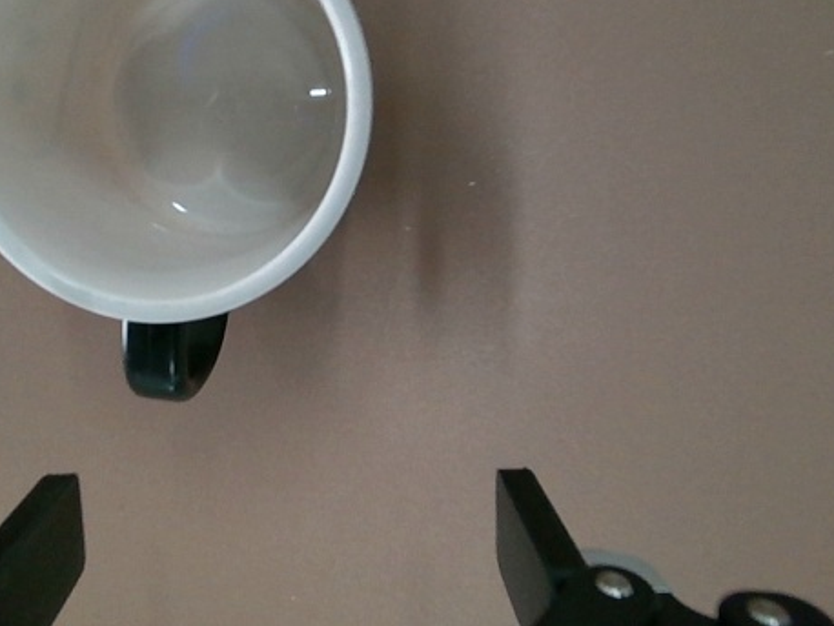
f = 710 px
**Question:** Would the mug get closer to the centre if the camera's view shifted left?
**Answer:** Yes

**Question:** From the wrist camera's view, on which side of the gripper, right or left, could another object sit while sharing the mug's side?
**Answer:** Left

